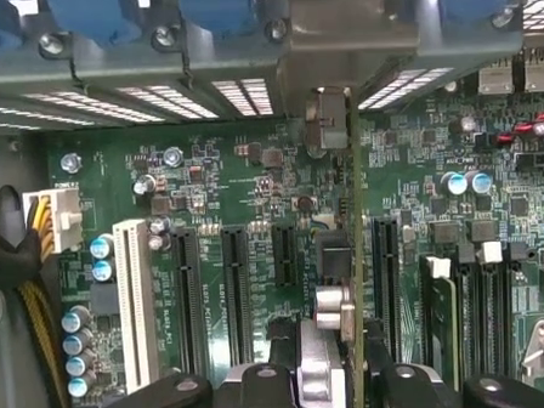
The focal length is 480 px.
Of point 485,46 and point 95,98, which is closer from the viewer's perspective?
point 485,46

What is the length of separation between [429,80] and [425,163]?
83 mm

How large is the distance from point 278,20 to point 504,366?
0.18m

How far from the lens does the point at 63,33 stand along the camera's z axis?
8.6cm

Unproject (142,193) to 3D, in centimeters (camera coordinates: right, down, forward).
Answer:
(-5.0, -0.4, 18.7)

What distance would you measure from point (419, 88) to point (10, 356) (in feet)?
0.56

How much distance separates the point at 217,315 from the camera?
0.20 metres

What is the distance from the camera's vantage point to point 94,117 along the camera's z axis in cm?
15.4

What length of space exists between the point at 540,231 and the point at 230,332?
0.445ft

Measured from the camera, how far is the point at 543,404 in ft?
0.30

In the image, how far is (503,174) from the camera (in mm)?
191

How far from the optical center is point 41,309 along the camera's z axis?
188 mm

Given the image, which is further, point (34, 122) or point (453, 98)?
point (453, 98)

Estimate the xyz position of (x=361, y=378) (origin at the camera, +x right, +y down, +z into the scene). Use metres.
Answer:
(0.021, 0.041, 0.112)

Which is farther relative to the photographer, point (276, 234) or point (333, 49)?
point (276, 234)

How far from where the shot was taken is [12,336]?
0.598 ft

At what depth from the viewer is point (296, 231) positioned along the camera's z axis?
7.73 inches

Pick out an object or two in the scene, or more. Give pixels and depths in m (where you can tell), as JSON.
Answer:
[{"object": "gpu", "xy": [355, 211]}, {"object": "motherboard", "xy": [275, 198], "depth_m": 0.196}]
